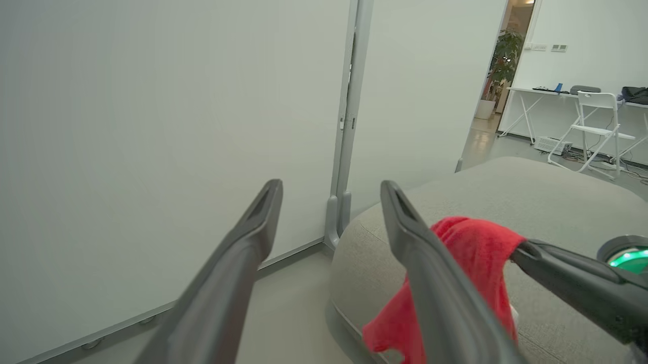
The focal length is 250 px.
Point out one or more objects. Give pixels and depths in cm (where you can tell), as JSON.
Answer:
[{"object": "seat", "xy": [506, 192], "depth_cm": 64.9}, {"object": "folding chair", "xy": [592, 121]}]

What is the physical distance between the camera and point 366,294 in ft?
1.585

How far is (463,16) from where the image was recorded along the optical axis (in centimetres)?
96.4

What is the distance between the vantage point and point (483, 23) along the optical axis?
1079mm

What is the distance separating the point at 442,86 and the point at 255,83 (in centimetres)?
84.3

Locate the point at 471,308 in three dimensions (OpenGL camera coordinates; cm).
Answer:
(3.5, -3.2, -5.7)

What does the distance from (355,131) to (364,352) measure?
61.0cm

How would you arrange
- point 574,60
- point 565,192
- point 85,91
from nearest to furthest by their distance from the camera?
1. point 85,91
2. point 565,192
3. point 574,60

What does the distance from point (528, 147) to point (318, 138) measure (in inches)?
148.54

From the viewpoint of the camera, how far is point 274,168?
0.645 meters

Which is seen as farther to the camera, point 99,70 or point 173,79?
point 173,79

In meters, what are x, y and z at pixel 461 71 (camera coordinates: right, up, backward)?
(0.621, 0.466, -1.099)

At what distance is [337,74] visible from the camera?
26.59 inches

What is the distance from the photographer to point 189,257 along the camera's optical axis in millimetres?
571

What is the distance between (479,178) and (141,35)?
0.889m

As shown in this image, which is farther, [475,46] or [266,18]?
[475,46]

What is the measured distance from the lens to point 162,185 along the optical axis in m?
0.482

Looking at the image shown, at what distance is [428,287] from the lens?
0.066 meters
